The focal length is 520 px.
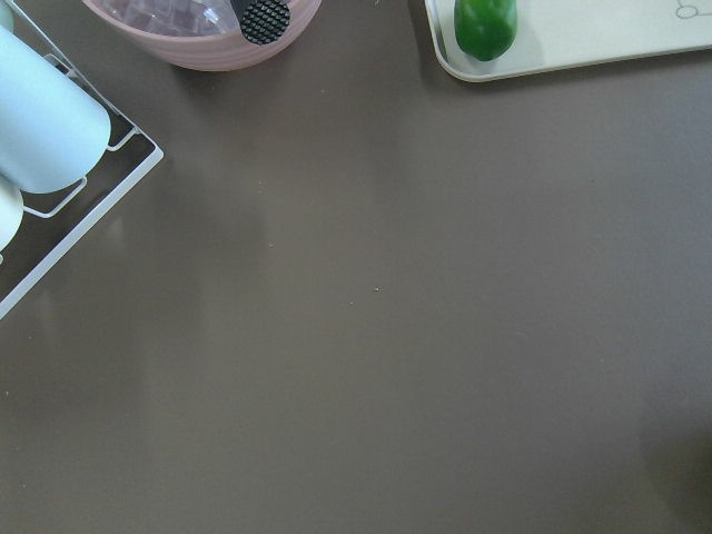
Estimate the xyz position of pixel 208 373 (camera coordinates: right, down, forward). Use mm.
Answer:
(-111, 78, 390)

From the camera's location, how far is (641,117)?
0.429 m

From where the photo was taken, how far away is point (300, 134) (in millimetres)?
427

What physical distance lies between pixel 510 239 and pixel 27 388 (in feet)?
1.269

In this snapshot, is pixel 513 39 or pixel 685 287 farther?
pixel 513 39

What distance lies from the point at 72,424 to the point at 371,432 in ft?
0.725

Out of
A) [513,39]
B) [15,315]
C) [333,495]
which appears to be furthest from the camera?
[513,39]

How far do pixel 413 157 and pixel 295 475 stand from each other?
10.32 inches

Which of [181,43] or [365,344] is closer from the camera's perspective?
[181,43]

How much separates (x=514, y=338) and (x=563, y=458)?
0.093 metres

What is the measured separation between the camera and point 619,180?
419mm

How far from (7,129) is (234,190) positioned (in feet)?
0.530

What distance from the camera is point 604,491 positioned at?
1.225ft

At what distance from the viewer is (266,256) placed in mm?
407

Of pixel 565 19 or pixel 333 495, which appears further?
pixel 565 19

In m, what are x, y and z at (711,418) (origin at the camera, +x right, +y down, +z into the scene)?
(0.264, 0.111, 0.383)

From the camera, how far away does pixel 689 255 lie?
40.7cm

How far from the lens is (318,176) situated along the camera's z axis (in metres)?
0.420

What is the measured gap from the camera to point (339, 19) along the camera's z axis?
44.7cm

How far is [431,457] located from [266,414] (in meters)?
0.125

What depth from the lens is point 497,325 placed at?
1.301ft

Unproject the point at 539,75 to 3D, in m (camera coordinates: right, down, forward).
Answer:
(0.154, -0.165, 0.437)

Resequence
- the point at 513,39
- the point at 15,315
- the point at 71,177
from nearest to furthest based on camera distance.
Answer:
the point at 71,177, the point at 15,315, the point at 513,39
